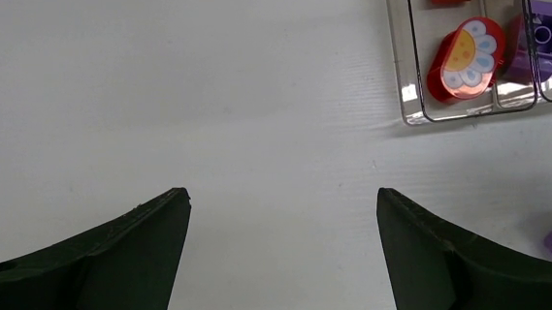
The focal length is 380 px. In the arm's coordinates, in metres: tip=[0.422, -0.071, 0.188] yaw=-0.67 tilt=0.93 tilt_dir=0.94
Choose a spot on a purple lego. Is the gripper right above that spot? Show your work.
Purple lego: at (549, 15)
Spot straight below the gripper: (298, 182)
Offset right in the picture ~ 0.192 m
Offset up in the picture ~ 0.127 m
Picture right, in the arm's axes = (cos(yaw), sin(yaw)) = (cos(-0.67), sin(-0.67)) = (0.784, -0.621)
Picture up, in the arm's axes = (-sin(yaw), cos(yaw)) = (0.621, 0.784)
Move = offset right * picture right + offset up * picture up = 0.192 * (0.784, -0.621) + 0.127 * (0.621, 0.784) = (0.229, -0.020) m
Goal = tip + move = (0.422, -0.071) + (0.229, -0.020) = (0.651, -0.091) m
Length of the move = sqrt(0.229**2 + (-0.020)**2) = 0.230 m
Lined up (within 0.02 m)? 0.230 >= 0.02, so no
